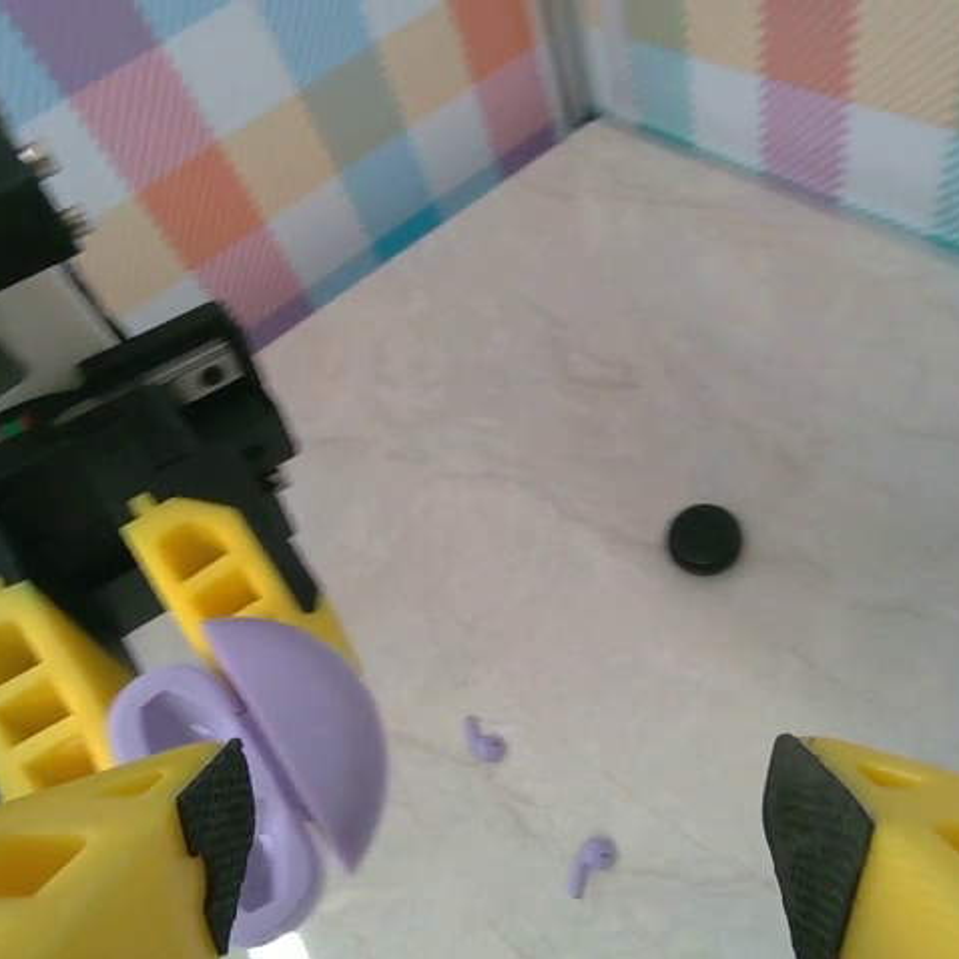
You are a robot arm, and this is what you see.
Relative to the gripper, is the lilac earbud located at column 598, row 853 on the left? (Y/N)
N
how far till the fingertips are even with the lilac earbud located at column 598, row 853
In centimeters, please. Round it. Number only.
22
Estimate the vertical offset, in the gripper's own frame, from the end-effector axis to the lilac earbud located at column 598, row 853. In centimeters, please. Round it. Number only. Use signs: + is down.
29
